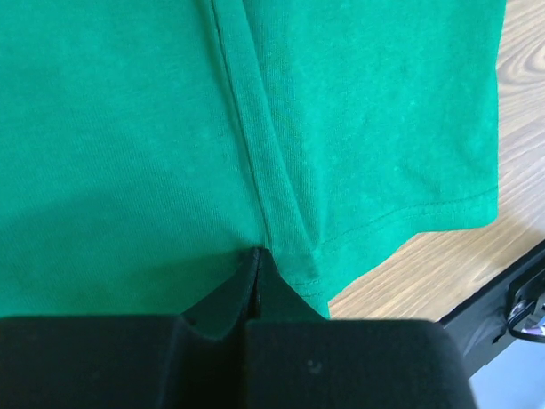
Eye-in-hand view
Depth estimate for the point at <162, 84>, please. 108mm
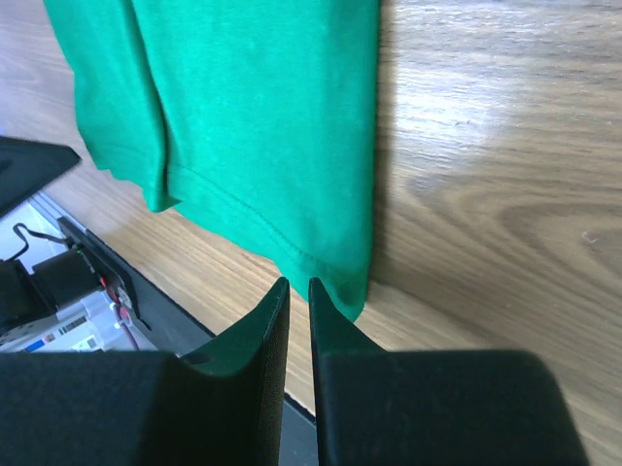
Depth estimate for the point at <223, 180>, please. 192mm
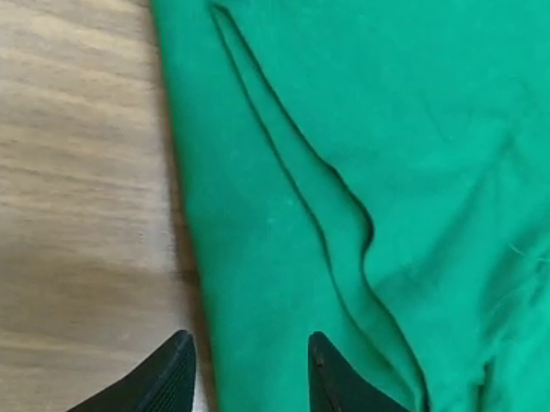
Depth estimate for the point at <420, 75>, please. 216mm
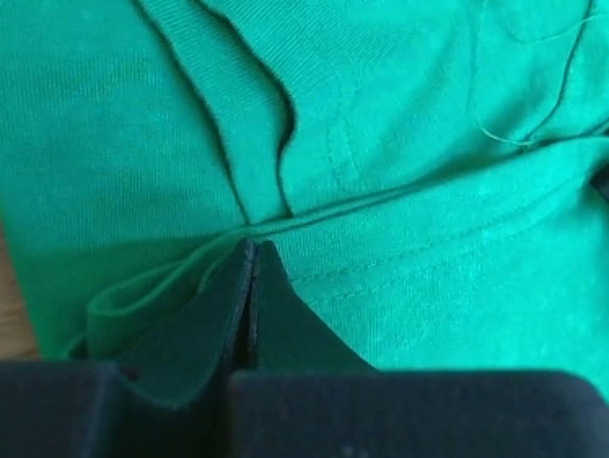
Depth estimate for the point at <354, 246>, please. 160mm
